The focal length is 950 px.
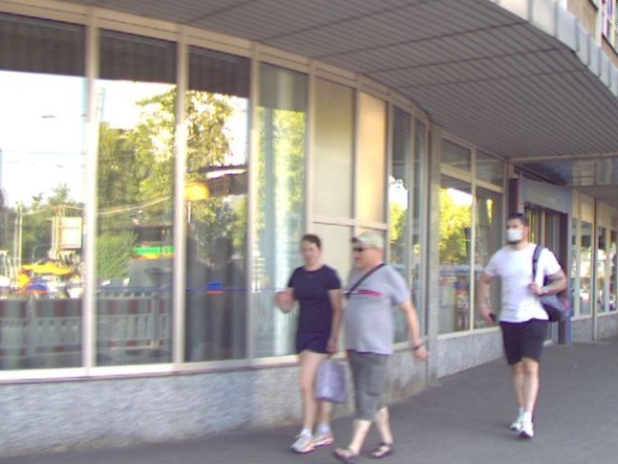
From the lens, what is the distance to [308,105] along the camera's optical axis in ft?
26.8

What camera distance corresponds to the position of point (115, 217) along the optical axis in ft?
23.4

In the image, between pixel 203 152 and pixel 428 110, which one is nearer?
pixel 203 152

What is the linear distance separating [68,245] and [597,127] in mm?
7700

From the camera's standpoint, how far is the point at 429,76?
9.19 m

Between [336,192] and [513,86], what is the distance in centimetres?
244

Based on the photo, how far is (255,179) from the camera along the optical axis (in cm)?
763

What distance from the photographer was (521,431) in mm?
8298

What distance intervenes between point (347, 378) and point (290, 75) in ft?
8.84

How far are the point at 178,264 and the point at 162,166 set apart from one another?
80cm

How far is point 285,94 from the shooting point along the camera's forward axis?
8284mm

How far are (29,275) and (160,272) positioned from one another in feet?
3.45

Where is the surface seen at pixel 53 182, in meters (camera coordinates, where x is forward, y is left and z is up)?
(6.91, 1.87, 0.35)

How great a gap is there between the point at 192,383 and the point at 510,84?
4483 mm

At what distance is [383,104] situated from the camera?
30.7 feet

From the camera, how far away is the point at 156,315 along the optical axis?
7362 millimetres

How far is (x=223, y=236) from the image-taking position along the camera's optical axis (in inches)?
308

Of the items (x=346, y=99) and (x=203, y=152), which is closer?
(x=203, y=152)

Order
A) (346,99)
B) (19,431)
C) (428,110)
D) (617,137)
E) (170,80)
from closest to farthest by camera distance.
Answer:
(19,431) < (170,80) < (346,99) < (428,110) < (617,137)

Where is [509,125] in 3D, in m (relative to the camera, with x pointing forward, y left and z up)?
(12.14, -2.53, 1.28)

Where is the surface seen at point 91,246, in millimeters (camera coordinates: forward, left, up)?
(7069, 1633, -103)

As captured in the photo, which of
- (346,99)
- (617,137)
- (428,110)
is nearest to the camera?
(346,99)

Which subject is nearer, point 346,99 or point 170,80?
point 170,80
